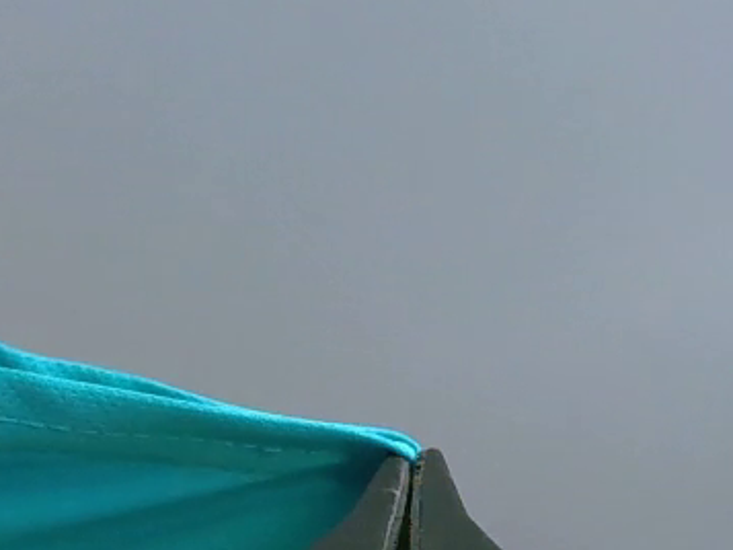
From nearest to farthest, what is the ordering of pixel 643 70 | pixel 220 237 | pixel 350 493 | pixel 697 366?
pixel 350 493 → pixel 643 70 → pixel 697 366 → pixel 220 237

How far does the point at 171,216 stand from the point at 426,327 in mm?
213

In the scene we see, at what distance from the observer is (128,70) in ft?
2.05

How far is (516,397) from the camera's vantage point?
0.62m

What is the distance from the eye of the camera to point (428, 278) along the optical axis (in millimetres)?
613

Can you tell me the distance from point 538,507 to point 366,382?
0.579 feet

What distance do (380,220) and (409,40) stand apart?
12.8cm

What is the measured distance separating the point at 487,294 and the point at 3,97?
1.293ft

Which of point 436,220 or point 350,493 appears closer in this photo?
point 350,493

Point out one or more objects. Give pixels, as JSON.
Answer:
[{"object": "teal hem", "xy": [33, 460]}]

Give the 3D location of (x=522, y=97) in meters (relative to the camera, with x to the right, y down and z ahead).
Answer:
(0.110, -0.123, 0.569)

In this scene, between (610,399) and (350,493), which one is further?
(610,399)

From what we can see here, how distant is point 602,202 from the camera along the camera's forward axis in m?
0.57

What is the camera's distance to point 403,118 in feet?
1.93

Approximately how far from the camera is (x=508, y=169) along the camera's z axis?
22.91 inches

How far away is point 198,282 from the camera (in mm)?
653

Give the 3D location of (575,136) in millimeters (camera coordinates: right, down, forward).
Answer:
(148, -97, 567)

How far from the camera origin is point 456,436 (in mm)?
640
